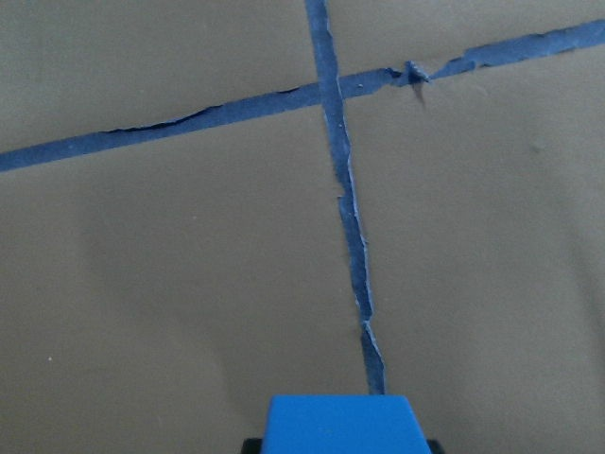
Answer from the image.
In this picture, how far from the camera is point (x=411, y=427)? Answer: 12.8 cm from the camera.
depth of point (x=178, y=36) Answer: 21.1 cm, roughly.
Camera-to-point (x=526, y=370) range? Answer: Somewhere near 18.5 cm.
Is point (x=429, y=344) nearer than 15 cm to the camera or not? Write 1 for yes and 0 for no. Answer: 0
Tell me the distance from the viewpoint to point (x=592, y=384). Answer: About 18.0 cm.
